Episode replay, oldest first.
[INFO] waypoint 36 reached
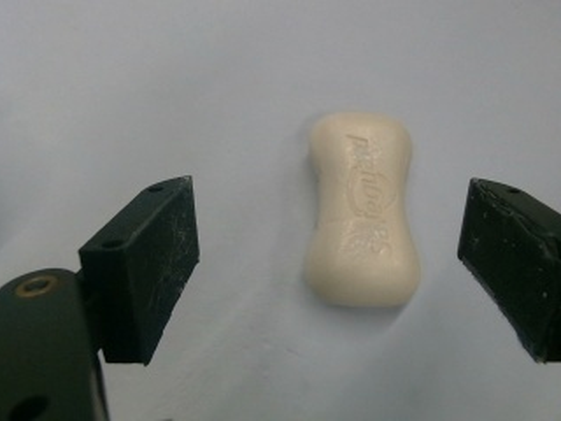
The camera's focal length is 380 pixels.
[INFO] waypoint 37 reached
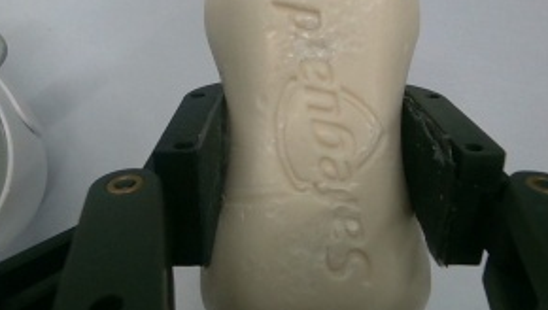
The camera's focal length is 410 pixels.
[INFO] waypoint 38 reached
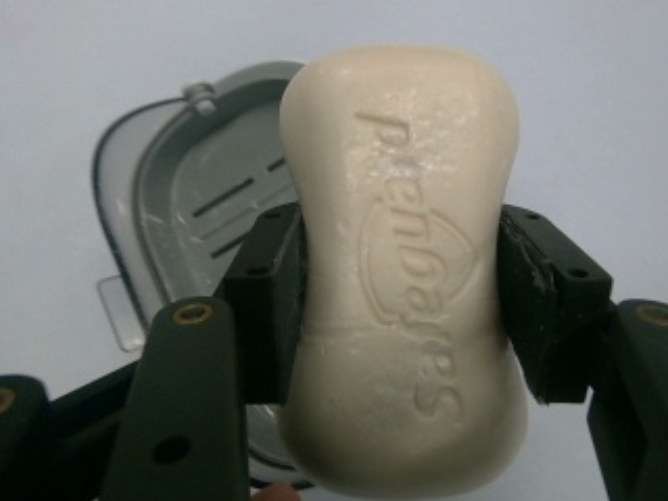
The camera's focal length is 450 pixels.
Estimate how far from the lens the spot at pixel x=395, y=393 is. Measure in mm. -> 76
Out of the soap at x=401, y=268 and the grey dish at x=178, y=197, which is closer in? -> soap
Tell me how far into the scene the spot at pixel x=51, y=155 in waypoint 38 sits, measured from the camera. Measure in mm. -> 190
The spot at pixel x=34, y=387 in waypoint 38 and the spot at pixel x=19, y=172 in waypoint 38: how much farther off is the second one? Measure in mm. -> 128
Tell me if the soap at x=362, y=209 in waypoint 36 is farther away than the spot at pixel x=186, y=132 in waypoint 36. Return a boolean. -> False
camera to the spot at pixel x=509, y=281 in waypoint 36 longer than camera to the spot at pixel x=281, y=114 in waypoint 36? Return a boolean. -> False
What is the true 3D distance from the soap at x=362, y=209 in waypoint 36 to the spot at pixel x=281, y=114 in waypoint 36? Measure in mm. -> 81
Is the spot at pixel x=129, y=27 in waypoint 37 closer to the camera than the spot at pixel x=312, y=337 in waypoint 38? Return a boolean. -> False
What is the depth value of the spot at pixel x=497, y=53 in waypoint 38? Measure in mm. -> 203
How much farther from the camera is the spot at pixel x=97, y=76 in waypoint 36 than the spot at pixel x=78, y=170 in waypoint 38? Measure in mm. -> 31
